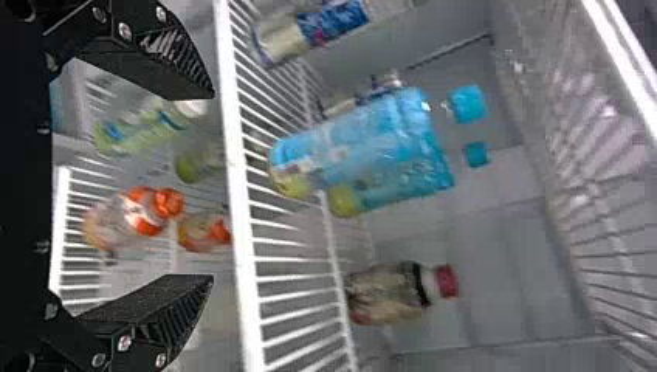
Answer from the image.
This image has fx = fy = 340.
Q1. Is the surface at [386, 103] farther from the camera than the red-capped bottle at [399, 293]? Reply YES or NO.
A1. NO

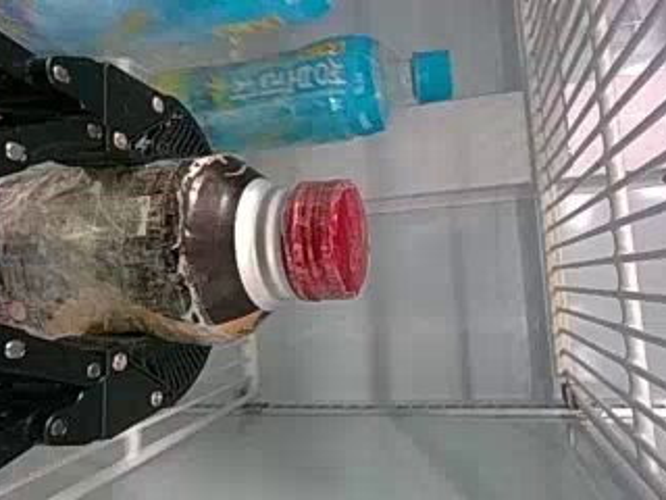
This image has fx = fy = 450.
Q2. Is the surface at [538, 465] farther from the camera than the red-capped bottle at [121, 251]? Reply YES or NO.
A2. YES

